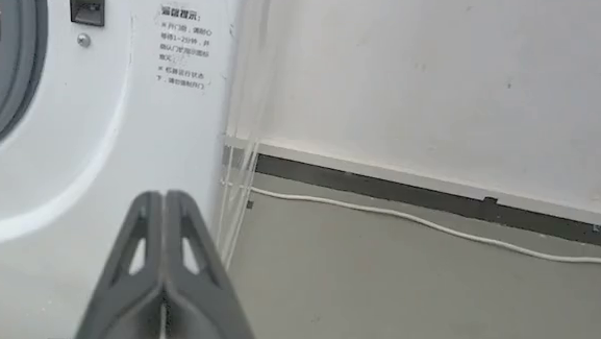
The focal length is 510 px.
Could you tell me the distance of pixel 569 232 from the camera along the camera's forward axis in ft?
3.228

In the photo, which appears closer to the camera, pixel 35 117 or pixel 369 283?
pixel 35 117

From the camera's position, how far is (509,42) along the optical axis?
82.2 cm

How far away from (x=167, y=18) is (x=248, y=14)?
47mm

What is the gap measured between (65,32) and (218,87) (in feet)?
0.366

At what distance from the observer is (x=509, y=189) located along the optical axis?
956 mm

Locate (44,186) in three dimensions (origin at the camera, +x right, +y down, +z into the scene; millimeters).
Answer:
(-205, 13, 380)

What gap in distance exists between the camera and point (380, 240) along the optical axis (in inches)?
36.00

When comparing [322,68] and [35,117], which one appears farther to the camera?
[322,68]

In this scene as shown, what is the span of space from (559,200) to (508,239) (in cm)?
9.7

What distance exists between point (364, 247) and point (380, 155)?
6.39 inches

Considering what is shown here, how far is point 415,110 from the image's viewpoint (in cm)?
89.3

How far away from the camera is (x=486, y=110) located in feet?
2.894

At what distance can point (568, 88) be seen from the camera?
857 millimetres

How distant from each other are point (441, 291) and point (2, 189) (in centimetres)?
66.7

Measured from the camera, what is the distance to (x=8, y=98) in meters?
0.335

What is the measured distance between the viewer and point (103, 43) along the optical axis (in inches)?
12.11

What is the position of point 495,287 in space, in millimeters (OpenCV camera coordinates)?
(285, 180, 882)

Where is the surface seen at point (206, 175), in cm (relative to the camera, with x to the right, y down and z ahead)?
(-6.1, 0.4, 33.5)

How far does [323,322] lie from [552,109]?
46.4 cm

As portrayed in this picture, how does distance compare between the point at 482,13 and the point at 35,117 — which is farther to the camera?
the point at 482,13
